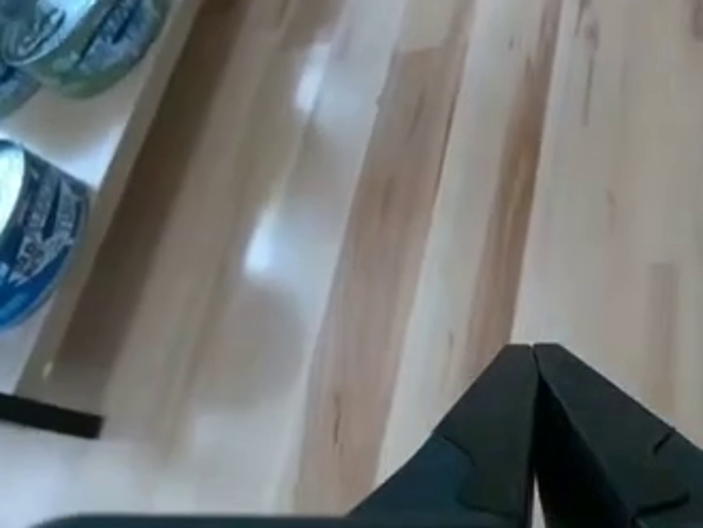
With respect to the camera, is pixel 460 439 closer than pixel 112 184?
Yes

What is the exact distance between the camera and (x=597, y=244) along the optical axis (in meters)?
0.24

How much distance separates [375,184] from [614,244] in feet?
0.39

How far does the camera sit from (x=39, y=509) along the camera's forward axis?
354 mm

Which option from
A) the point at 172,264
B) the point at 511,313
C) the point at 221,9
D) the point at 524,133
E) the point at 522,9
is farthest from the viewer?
the point at 221,9

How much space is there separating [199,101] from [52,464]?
0.685 ft

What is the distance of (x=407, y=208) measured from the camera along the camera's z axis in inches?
11.69

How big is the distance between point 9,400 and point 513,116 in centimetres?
24.3

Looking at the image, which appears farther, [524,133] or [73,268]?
[73,268]

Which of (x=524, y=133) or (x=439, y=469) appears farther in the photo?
(x=524, y=133)

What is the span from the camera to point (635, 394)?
20.8 centimetres

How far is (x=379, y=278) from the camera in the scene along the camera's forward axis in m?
0.29

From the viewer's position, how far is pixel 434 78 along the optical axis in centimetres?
31.9

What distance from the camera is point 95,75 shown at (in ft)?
1.26

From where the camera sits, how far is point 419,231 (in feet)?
0.94

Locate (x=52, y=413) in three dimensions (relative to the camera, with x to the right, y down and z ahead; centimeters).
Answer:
(-13.0, 6.6, 33.3)

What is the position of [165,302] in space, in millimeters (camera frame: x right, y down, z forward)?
(-90, 19, 364)

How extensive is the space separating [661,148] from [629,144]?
0.50 inches

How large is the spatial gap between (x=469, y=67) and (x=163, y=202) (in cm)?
18.8

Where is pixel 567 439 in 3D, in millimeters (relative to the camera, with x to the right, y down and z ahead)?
(24, 20, 76)

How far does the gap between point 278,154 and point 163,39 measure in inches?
3.61

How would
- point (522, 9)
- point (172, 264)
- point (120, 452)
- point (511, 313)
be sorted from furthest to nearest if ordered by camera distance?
1. point (172, 264)
2. point (120, 452)
3. point (522, 9)
4. point (511, 313)

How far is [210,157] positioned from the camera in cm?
39.6
